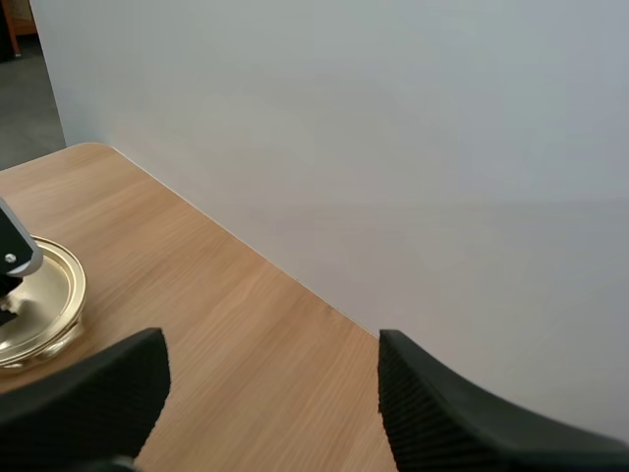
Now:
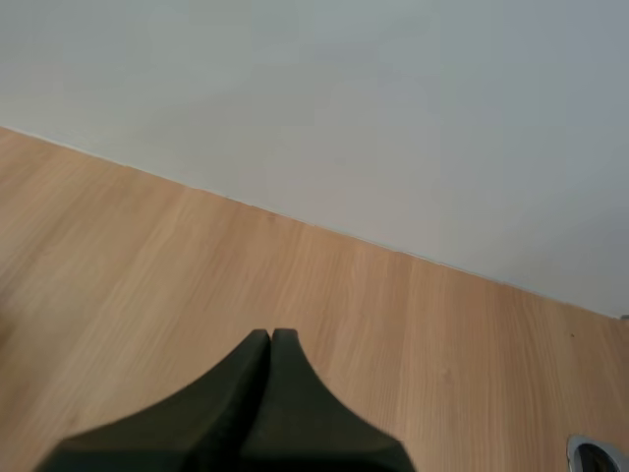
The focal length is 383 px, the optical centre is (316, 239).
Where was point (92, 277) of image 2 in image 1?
[173, 318]
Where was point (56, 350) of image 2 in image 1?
hidden
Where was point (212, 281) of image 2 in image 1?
[265, 353]
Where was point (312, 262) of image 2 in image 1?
[352, 362]
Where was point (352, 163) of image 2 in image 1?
[412, 293]
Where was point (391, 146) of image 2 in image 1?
[450, 291]
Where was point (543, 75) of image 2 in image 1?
[594, 283]
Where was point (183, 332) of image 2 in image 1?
[229, 391]
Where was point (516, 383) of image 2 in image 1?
out of view
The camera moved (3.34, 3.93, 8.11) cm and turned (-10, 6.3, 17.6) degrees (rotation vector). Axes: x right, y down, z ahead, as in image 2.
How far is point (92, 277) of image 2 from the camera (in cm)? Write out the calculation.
Match in image 1: (173, 318)
Lens distortion: small
With the camera's turn undone = (173, 318) rotated by (10, -6.3, -17.6) degrees = (150, 299)
Shift in x = 150 - 92 = 58 px
Pixels from centre = 150 - 316 = -166 px
Depth = (focal length * move right - pixels from centre * move ahead) / shift = (383 * 3.34 - (-166) * 8.11) / 58 = (1279.22 - (-1346.26)) / 58 = 2625.48 / 58 = 45.3 cm
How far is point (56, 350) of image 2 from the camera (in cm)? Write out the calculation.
Match in image 1: hidden, so can't triangulate
Depth ~ 38.9 cm
